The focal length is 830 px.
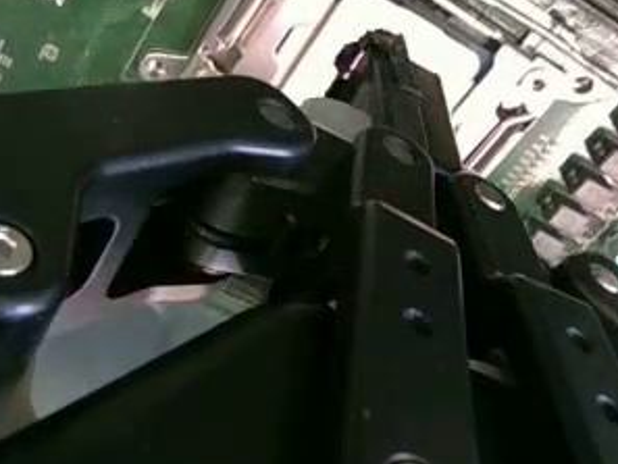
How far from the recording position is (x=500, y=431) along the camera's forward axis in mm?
89

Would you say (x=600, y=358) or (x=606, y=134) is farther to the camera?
(x=606, y=134)

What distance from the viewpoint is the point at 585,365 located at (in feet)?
0.298

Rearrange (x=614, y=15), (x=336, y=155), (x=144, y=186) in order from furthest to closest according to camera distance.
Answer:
1. (x=614, y=15)
2. (x=336, y=155)
3. (x=144, y=186)

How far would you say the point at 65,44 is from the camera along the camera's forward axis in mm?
209

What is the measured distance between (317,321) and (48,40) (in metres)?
0.147

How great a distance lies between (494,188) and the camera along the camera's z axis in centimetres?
13.0

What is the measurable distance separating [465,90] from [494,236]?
97 mm

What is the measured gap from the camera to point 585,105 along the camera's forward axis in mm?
213

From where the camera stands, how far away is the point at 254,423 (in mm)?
76

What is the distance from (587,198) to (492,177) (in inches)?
1.05

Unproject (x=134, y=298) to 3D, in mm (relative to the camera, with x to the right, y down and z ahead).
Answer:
(-22, 8, 107)

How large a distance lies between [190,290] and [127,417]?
0.043 m

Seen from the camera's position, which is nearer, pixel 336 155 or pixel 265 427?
pixel 265 427

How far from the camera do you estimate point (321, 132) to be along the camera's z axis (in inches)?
4.94

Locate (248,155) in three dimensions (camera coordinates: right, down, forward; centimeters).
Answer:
(-0.8, -1.0, 10.7)

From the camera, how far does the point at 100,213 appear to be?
0.094m

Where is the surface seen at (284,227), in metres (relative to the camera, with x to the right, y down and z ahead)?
(-0.003, -0.001, 0.114)

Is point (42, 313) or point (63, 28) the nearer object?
point (42, 313)

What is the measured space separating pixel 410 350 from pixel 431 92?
0.081m

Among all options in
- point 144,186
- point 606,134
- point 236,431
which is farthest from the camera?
point 606,134

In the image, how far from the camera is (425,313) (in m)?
0.088
